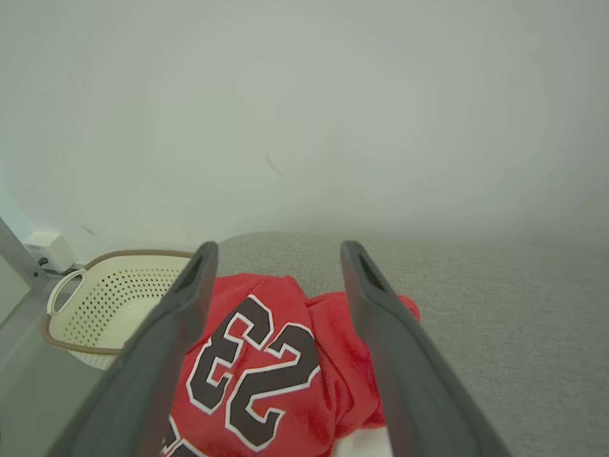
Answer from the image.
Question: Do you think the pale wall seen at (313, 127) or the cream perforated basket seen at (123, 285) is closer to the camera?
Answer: the pale wall

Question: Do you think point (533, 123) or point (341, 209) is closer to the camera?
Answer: point (533, 123)

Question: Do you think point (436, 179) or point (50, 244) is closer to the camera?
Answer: point (436, 179)

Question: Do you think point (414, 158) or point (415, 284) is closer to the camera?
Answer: point (415, 284)

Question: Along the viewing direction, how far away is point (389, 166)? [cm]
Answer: 43.0 cm

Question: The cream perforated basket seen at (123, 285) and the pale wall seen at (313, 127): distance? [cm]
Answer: 55.5 cm

